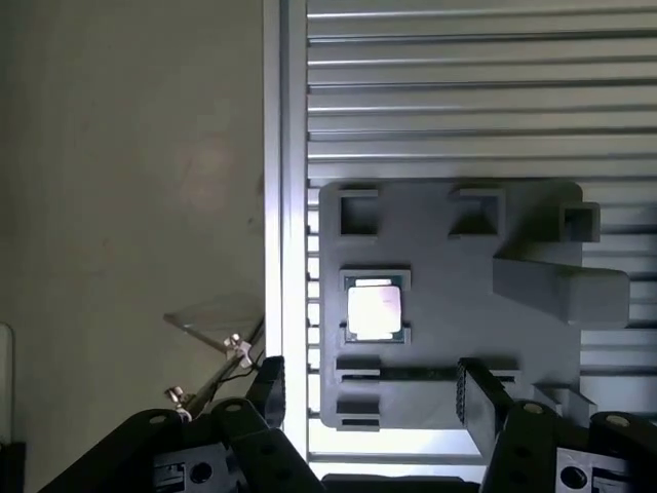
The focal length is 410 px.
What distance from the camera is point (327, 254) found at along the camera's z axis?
335 millimetres

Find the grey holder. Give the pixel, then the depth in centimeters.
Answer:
(452, 307), 33.2 centimeters

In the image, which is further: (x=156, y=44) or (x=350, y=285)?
(x=156, y=44)

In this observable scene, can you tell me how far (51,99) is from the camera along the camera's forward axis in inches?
46.14

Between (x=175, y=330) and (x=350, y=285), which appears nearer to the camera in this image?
(x=350, y=285)

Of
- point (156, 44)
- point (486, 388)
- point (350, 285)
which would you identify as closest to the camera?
point (486, 388)

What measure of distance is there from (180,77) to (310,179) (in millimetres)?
999

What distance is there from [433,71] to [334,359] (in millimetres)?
253

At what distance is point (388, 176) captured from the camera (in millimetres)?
337

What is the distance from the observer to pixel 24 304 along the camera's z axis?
1.191 meters

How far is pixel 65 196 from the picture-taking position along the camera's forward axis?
1174mm

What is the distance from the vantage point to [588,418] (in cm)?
29.5

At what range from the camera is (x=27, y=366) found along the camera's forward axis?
1196mm

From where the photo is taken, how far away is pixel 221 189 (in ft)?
3.758

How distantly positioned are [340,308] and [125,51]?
1.185 m

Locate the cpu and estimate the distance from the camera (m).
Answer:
(372, 309), 0.320 m

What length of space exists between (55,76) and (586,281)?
144.1 centimetres

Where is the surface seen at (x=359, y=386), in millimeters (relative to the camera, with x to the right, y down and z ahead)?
(26, 112, 334)

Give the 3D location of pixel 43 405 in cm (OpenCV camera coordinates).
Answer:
(-85.1, 46.1, 119.6)
